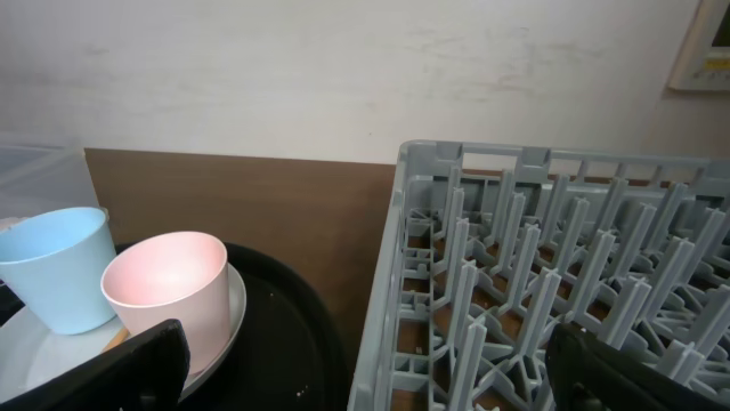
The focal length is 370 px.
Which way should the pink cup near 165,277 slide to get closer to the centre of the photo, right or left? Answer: Right
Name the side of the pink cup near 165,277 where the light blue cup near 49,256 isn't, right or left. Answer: Right
